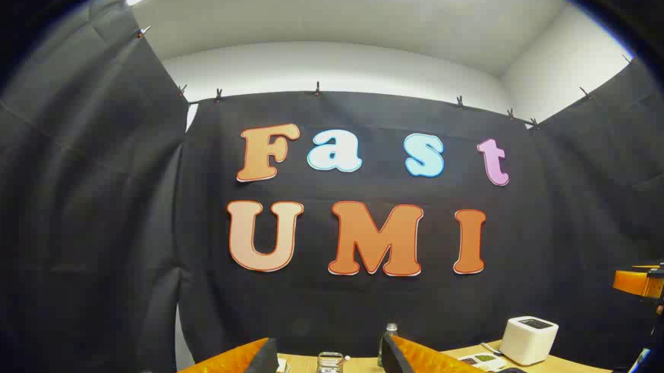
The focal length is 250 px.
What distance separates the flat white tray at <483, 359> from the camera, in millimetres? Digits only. 487
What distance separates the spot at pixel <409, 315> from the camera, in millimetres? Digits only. 816
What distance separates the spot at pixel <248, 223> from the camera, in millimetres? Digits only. 932
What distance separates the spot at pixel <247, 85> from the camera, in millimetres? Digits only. 1736
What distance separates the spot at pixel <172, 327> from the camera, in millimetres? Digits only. 628
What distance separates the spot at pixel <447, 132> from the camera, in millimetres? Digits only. 1048
